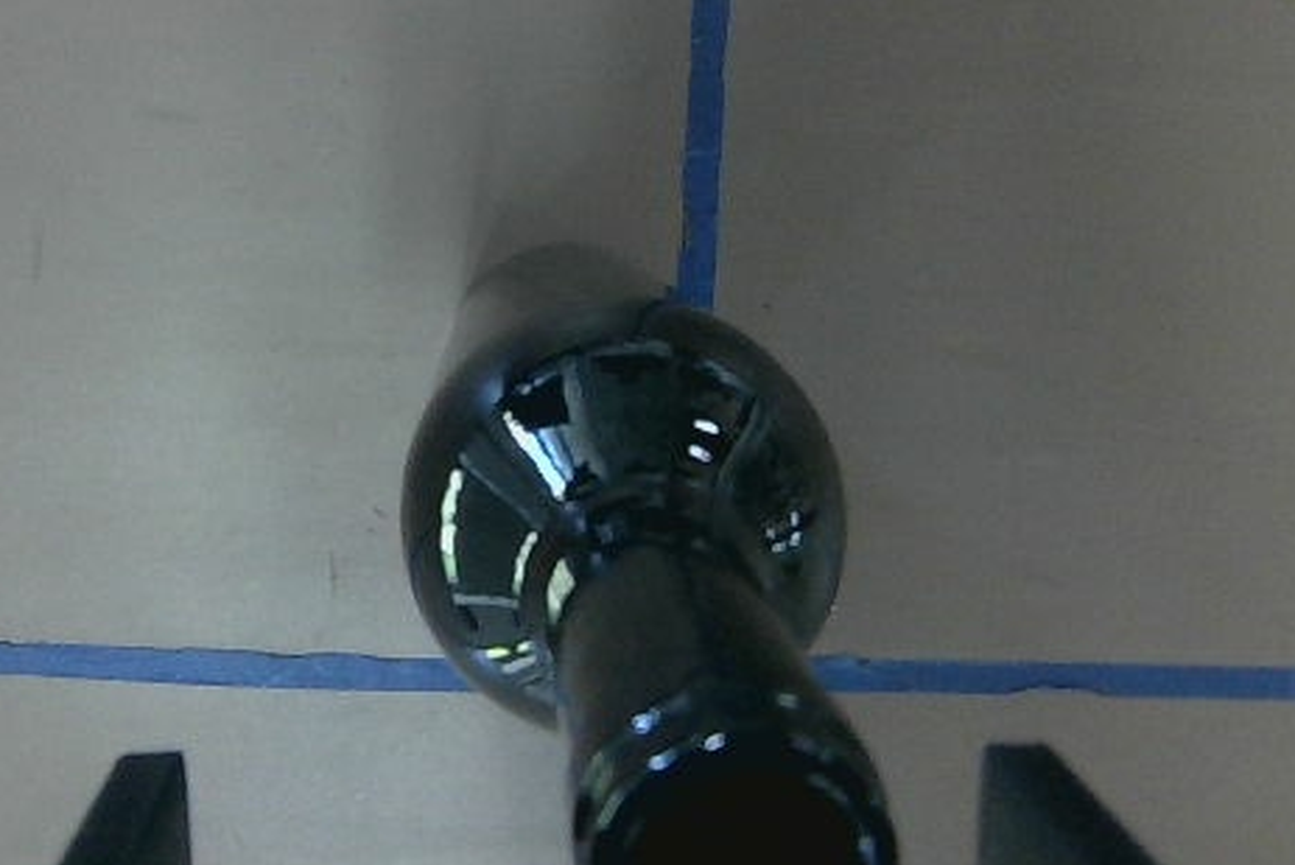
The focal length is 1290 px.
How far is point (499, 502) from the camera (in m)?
0.19
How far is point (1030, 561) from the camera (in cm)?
36.5
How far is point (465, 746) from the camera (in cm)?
37.2
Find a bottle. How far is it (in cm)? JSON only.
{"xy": [625, 519], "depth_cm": 17.4}
